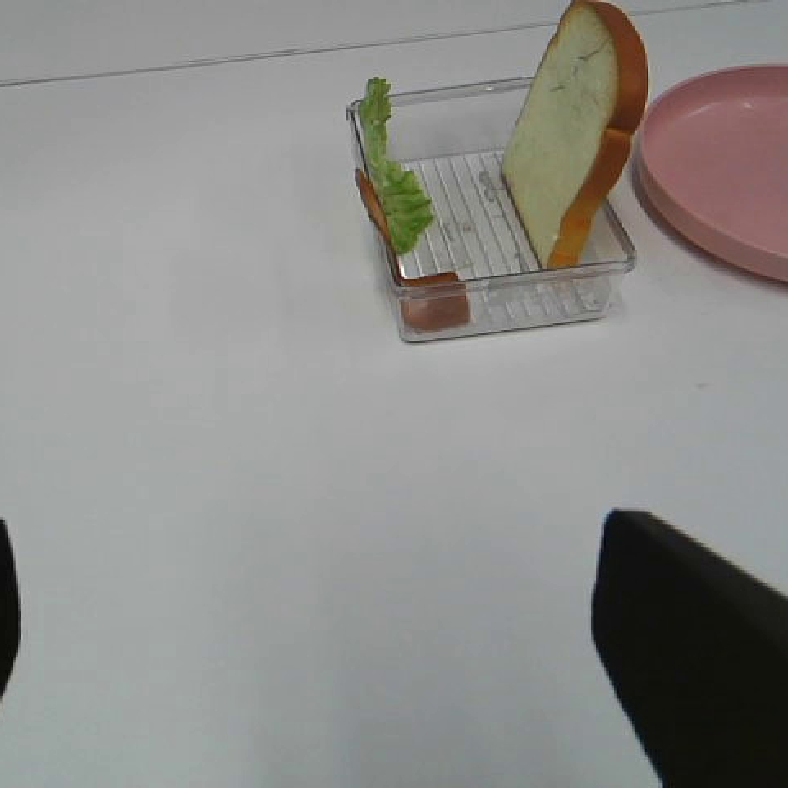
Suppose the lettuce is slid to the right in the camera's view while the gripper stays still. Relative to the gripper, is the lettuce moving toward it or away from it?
Away from it.
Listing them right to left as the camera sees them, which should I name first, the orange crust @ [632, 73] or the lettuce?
The orange crust.
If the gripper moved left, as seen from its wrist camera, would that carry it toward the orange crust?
No.
